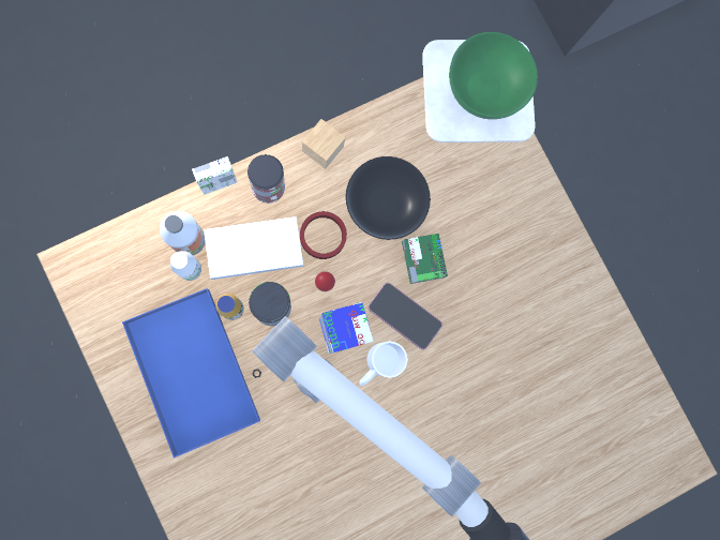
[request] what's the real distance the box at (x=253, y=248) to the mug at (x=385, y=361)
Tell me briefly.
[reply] Estimated: 34 cm.
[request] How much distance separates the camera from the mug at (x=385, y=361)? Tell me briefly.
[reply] The mug at (x=385, y=361) sits about 135 cm away.
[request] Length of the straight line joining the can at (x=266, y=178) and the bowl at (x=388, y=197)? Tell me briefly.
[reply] I get 27 cm.
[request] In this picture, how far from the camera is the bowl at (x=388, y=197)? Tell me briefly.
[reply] 139 cm or so.
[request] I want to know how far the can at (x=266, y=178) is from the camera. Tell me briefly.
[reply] 125 cm from the camera.
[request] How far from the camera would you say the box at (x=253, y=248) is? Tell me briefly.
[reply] Depth: 133 cm.
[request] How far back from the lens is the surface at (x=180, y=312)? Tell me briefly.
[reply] Roughly 133 cm from the viewpoint.
